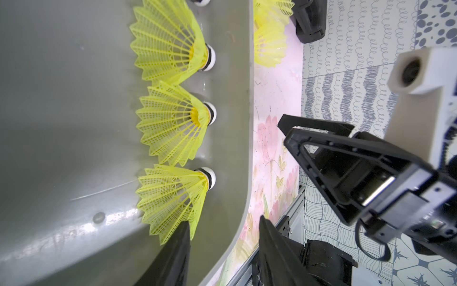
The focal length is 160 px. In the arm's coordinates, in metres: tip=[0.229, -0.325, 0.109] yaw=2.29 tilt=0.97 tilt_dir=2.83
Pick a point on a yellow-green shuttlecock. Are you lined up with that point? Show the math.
Yellow-green shuttlecock: pixel (172, 193)
Where the gripper would land if it went straight down: (151, 195)
Error right in the picture ≈ 0.020 m
Error up in the picture ≈ -0.003 m
Picture right, in the arm's axes = (cos(yaw), sin(yaw)) = (cos(2.29), sin(2.29)) = (-0.659, 0.752)
Picture up, in the arm's axes = (-sin(yaw), cos(yaw)) = (-0.752, -0.659)
Move = error right × picture right + error up × picture up = 0.020 × (-0.659, 0.752) + (-0.003) × (-0.752, -0.659) = (-0.011, 0.017) m
New position = tip + move = (0.229, -0.325) + (-0.011, 0.017) = (0.218, -0.308) m
Distance to move = √((-0.011)² + 0.017²) = 0.02025 m
Lined up (within 0.02 m)? 0.02025 ≥ 0.02, so no
